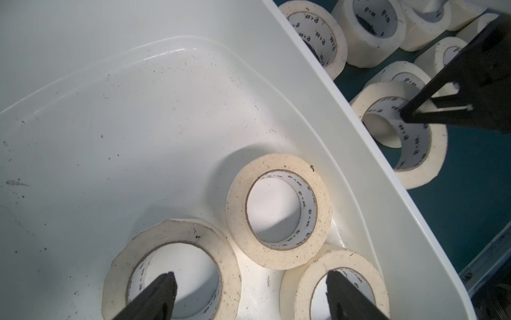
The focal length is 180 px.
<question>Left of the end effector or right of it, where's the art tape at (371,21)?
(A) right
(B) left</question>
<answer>A</answer>
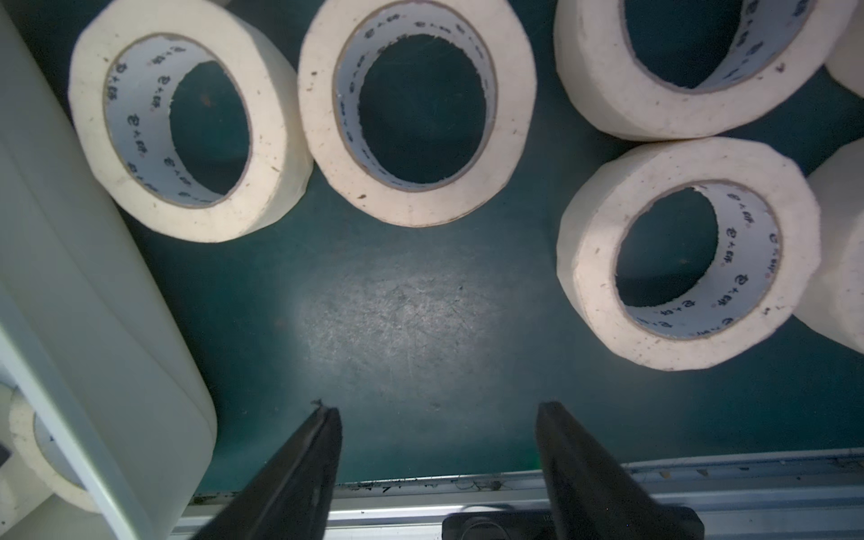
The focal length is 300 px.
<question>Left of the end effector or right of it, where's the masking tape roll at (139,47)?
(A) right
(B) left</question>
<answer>B</answer>
